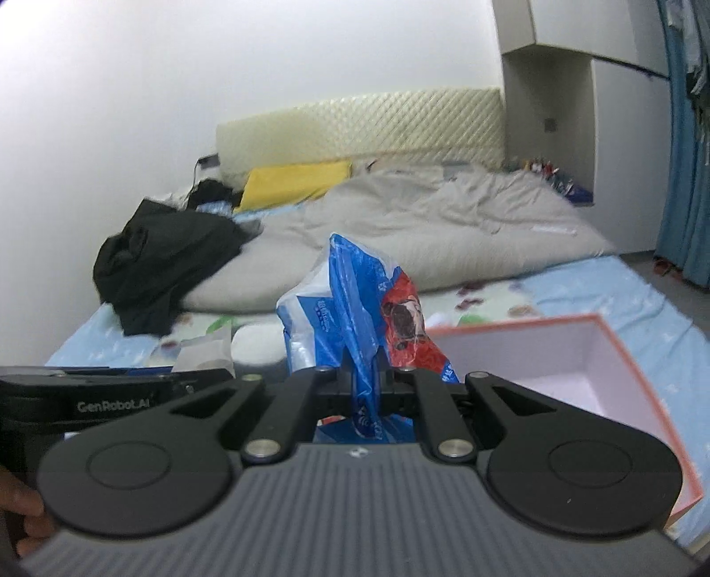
> Which of these is closer to the viewer: the pink box at (621, 355) or point (498, 315)?
pink box at (621, 355)
> Give the pixel coordinates of a blue plastic bag.
(355, 302)
> What is the distance between the camera and point (499, 275)? Give it in m.
0.748
